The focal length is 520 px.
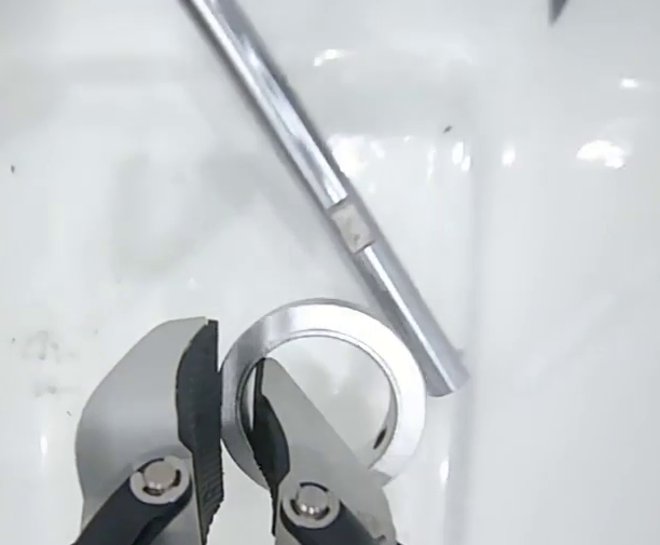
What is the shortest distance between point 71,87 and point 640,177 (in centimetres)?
19.2

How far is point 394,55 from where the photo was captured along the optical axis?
0.189 metres

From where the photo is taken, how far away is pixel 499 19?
194 mm

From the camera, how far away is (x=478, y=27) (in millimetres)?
193

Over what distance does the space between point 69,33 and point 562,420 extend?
212mm

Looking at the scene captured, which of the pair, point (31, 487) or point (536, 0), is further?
point (536, 0)

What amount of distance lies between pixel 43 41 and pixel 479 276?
0.168 meters

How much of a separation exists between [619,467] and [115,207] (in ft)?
0.623

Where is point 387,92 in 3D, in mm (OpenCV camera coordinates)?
(18, -58, 187)

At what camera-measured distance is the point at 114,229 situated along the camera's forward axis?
0.171 meters

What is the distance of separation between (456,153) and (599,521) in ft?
0.429

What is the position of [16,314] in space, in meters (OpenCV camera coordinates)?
(-0.108, 0.013, 0.164)

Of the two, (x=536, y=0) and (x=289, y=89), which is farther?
(x=536, y=0)

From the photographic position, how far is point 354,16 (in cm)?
18.9

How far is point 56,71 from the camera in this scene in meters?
0.177

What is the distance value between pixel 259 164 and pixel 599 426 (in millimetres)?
142

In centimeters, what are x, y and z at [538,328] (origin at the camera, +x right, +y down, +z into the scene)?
(6.8, 1.9, 18.2)

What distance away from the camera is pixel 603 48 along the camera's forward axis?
197mm

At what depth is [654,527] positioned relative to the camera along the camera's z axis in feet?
0.582

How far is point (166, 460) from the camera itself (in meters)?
0.086

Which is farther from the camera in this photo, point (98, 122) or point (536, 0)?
point (536, 0)
